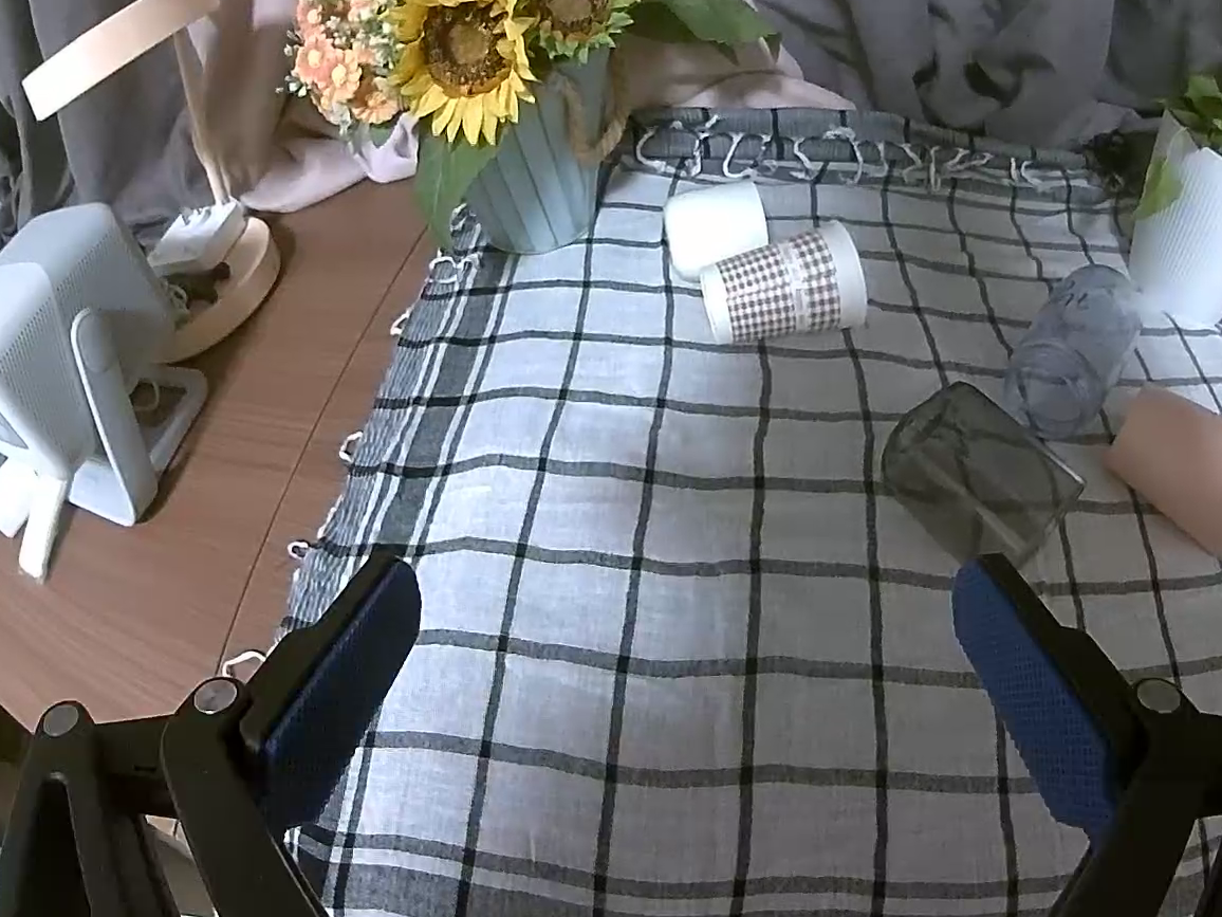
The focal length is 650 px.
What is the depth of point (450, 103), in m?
0.330
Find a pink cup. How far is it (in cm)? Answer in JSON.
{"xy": [1197, 469], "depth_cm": 27.9}
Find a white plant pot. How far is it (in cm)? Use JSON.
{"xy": [1213, 234], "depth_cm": 36.5}
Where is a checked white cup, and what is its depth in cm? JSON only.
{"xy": [784, 297], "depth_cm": 38.6}
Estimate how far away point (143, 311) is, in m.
0.327
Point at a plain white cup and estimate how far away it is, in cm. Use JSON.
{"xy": [718, 228], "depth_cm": 42.4}
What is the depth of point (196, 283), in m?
0.441
